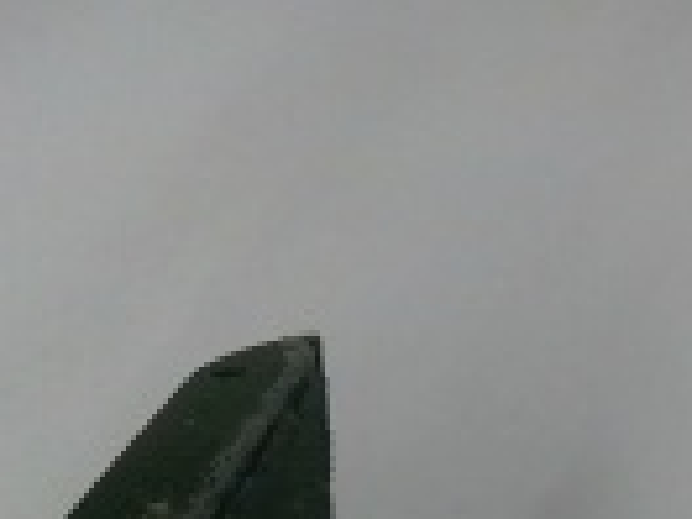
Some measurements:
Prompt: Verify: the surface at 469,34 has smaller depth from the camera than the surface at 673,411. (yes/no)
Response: No.

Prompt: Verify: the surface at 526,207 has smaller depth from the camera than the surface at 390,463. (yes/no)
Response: No.

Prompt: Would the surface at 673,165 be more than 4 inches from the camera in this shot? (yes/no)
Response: Yes.

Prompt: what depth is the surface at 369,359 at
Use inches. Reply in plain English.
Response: Somewhere near 6.1 inches.

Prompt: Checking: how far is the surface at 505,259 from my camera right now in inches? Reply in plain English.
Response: Approximately 6.4 inches.

